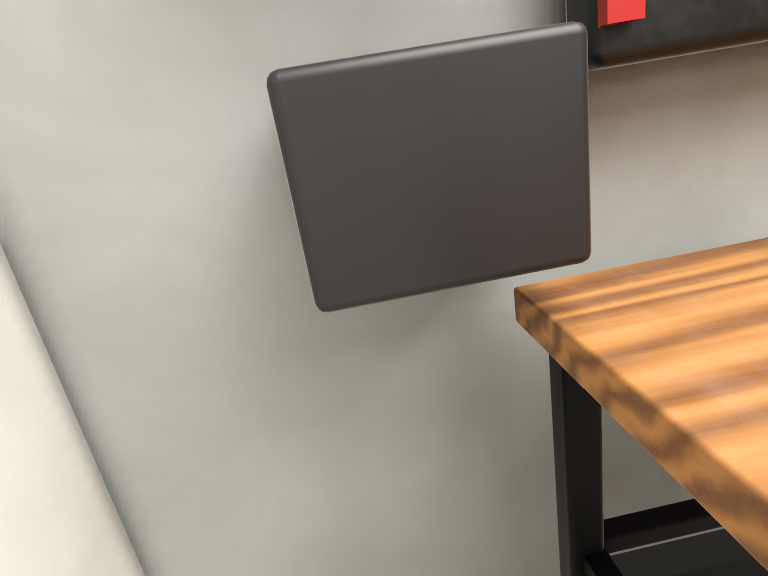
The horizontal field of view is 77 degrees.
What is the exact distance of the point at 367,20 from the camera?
0.58 meters

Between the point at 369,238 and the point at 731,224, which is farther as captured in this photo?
the point at 731,224

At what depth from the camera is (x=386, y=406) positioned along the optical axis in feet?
2.46

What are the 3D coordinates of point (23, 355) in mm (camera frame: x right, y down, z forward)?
(-451, 84, 609)

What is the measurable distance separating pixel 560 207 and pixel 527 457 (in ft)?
1.67

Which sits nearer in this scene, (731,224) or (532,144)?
(532,144)

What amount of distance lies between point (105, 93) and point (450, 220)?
1.434 feet

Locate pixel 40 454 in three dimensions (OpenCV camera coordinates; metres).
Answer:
(-0.427, 0.207, 0.605)

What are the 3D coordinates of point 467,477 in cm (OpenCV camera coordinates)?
(13.9, 31.6, 81.1)

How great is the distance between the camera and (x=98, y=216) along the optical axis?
0.61 metres

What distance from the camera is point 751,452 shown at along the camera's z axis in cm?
30.2

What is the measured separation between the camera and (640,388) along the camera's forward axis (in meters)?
0.38

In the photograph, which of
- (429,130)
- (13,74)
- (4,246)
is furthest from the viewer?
(4,246)

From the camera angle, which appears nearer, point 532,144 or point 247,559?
point 532,144

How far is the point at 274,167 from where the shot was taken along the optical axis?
618mm

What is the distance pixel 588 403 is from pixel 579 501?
154 mm

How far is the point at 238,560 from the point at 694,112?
0.97 meters

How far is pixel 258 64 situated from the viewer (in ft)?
1.90

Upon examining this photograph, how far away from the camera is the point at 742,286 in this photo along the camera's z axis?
51.9cm

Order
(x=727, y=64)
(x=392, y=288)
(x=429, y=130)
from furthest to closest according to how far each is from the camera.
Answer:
(x=727, y=64) > (x=392, y=288) > (x=429, y=130)

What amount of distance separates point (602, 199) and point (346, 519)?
64.1 centimetres

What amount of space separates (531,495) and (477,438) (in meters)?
0.16

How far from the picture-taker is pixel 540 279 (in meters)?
0.71
